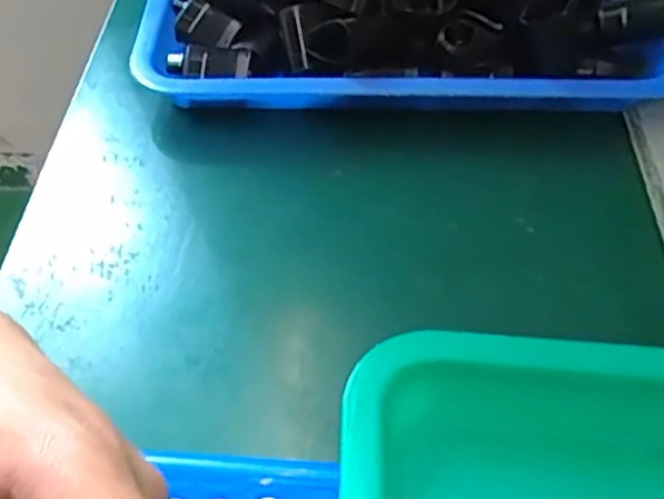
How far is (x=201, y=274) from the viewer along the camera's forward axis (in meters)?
0.364

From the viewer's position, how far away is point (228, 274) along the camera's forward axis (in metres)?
0.366

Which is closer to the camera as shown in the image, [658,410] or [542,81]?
[658,410]

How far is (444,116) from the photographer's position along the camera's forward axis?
17.62 inches

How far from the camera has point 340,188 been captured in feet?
1.348

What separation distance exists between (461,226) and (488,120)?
0.295 feet

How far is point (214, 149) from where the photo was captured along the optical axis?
42.8 centimetres

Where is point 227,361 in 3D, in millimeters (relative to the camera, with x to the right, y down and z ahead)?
(-52, 55, 333)

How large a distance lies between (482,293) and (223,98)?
0.629 feet

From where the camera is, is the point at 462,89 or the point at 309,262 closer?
the point at 309,262

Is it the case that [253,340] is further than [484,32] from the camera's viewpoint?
No

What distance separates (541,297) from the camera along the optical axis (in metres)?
0.377

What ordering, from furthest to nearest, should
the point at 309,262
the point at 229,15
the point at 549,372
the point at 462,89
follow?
1. the point at 229,15
2. the point at 462,89
3. the point at 309,262
4. the point at 549,372

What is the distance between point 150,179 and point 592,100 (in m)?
0.256

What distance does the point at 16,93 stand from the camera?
4.394ft

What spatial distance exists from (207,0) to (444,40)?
163 millimetres

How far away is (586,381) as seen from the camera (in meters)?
0.273

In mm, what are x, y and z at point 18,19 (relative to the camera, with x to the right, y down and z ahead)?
(-607, -448, 1277)

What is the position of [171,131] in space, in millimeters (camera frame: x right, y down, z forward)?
(-103, -76, 437)

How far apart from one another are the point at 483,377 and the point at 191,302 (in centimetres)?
15.3

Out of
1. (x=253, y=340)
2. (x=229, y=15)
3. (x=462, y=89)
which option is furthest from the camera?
(x=229, y=15)

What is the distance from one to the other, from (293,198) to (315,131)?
5.9 cm

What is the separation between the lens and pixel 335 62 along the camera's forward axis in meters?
0.424
